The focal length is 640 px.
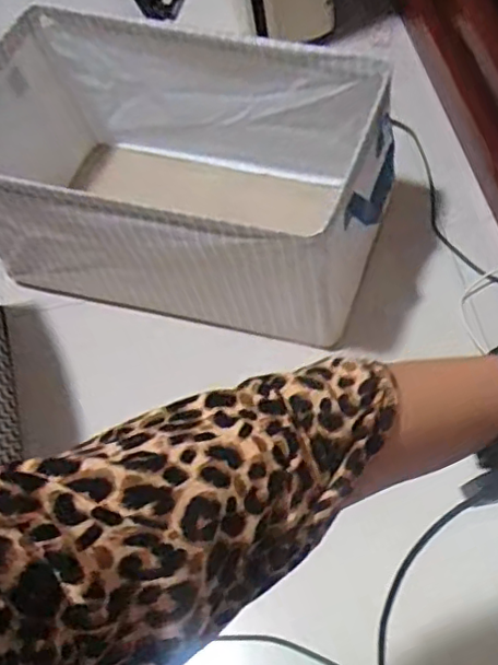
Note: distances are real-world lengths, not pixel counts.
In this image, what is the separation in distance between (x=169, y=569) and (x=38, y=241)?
66.5cm

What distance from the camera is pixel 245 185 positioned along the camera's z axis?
1010 millimetres

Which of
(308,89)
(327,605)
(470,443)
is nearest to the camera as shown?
(470,443)

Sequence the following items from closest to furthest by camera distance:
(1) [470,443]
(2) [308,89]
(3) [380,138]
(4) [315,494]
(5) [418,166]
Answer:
(4) [315,494] → (1) [470,443] → (3) [380,138] → (2) [308,89] → (5) [418,166]

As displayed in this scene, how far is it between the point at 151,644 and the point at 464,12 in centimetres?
110.3

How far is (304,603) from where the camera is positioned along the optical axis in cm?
60.5

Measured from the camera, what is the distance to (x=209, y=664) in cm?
60.4

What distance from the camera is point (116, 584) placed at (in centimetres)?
22.3

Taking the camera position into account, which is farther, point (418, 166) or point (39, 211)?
point (418, 166)

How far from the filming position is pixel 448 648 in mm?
562

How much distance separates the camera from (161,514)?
0.238m

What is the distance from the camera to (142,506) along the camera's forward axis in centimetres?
23.6

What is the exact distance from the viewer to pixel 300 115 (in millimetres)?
908

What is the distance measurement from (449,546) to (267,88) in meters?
0.611

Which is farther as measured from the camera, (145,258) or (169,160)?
(169,160)

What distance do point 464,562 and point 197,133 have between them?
0.687m

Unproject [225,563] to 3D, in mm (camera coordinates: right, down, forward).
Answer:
(-10, 94, 252)

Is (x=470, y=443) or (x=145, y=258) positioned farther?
(x=145, y=258)

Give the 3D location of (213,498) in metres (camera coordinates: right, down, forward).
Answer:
(-0.014, 0.066, 0.250)

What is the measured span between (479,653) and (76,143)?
34.60 inches

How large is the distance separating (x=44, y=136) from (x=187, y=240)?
39.5cm

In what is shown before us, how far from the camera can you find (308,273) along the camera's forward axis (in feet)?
2.325

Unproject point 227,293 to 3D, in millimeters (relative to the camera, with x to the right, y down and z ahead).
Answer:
(-19, -35, 785)
